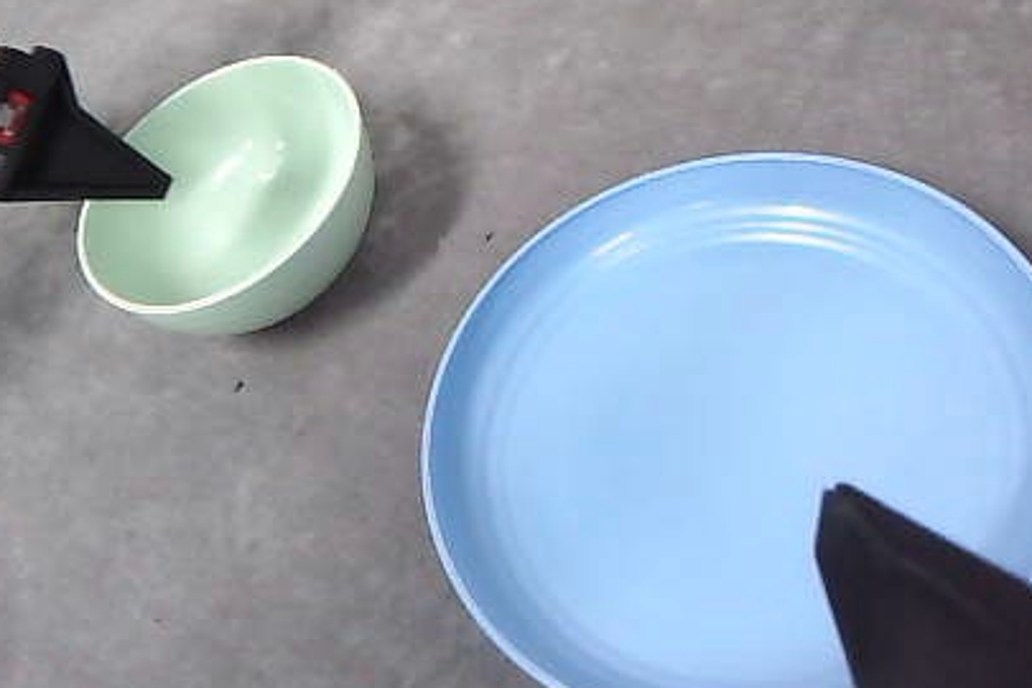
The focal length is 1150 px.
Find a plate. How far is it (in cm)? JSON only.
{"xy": [740, 335], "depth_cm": 39.2}
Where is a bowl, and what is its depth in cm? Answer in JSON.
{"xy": [258, 225], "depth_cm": 52.4}
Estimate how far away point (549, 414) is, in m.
0.400
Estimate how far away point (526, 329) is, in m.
0.415
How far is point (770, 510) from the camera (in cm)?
35.1
